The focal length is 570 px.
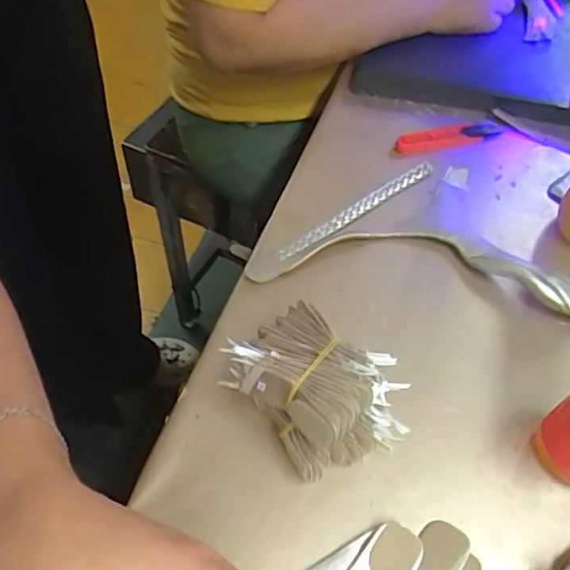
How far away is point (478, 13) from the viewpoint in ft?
2.079

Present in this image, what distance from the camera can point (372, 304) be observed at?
0.469m

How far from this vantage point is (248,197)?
832 millimetres

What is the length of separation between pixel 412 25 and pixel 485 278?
321mm

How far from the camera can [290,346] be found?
1.169 feet

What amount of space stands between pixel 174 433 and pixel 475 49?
51.6cm

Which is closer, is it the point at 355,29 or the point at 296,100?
the point at 355,29

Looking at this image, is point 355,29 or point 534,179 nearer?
point 534,179

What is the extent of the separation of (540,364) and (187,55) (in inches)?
21.14

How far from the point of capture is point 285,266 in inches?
18.60

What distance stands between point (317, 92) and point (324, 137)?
0.136 m

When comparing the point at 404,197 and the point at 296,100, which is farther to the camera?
the point at 296,100

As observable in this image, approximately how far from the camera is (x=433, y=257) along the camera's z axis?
0.484m

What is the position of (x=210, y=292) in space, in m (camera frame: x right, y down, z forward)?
(-0.167, 0.018, 1.263)

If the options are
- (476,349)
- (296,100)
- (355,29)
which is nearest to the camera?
(476,349)

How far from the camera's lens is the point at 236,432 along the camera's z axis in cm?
38.6

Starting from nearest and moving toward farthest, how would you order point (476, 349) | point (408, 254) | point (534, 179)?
1. point (476, 349)
2. point (408, 254)
3. point (534, 179)

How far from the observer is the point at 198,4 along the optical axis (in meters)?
0.568

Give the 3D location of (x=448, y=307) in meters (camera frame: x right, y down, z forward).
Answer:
(0.130, 0.019, 0.462)

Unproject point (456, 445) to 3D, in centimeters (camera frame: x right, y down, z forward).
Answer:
(11.5, 10.9, 38.2)

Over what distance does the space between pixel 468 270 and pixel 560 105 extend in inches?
8.80

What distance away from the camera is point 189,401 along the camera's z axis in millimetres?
396

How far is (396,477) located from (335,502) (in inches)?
1.76
